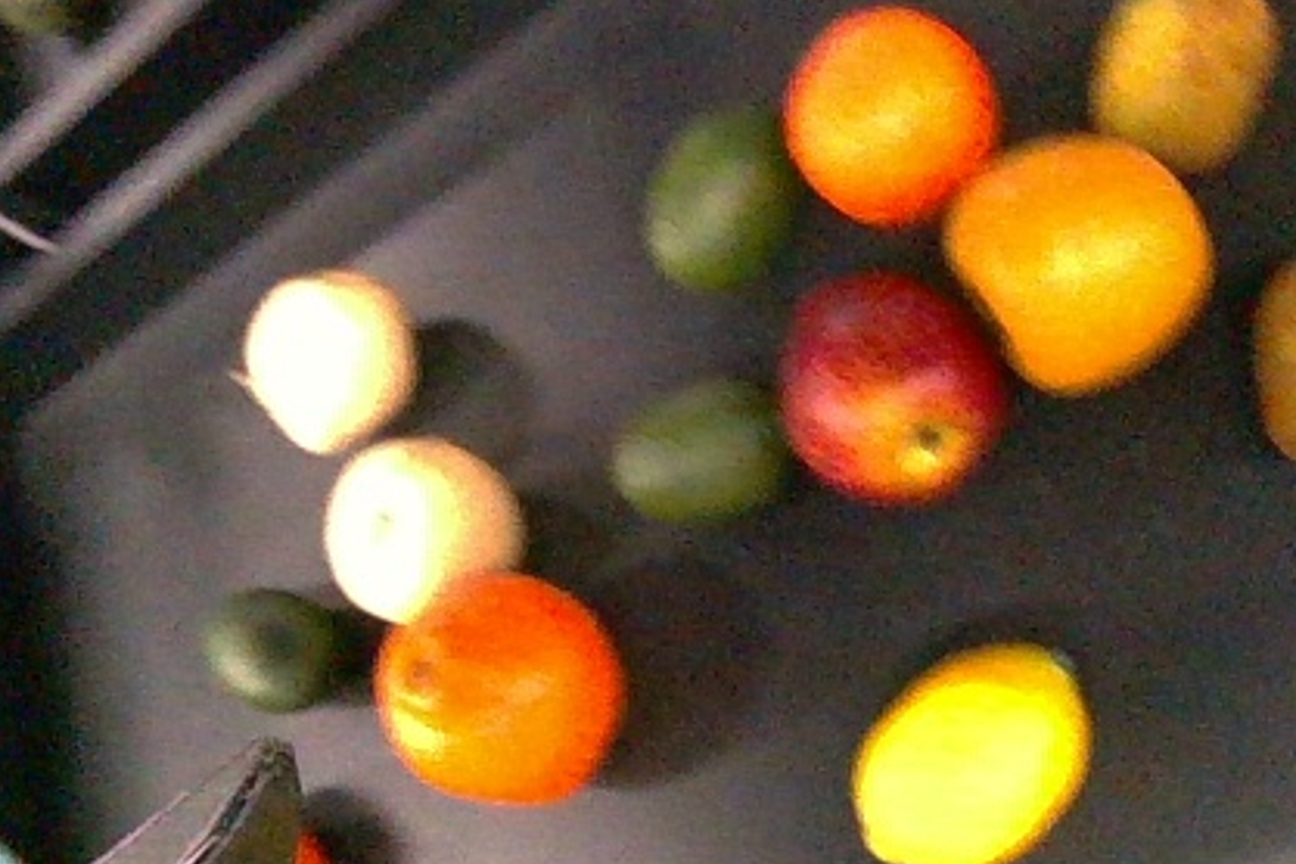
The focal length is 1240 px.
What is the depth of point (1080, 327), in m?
0.405
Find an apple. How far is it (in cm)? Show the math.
Location: (890, 374)
Endpoints: (781, 388), (1008, 388)
Apparent size = 1008 − 781 = 227 px
True size ≈ 8.1 cm
Depth = focal length × true size ÷ apparent size = 1240 × 8.1 ÷ 227 = 44.2 cm
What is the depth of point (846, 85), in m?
0.463
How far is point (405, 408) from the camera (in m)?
0.660
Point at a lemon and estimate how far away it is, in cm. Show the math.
Location: (974, 762)
Endpoints: (880, 858), (1069, 669)
Apparent size = √((1069 − 880)² + (858 − 669)²) = 267 px
True size ≈ 8.9 cm
Depth = focal length × true size ÷ apparent size = 1240 × 8.9 ÷ 267 = 41.3 cm
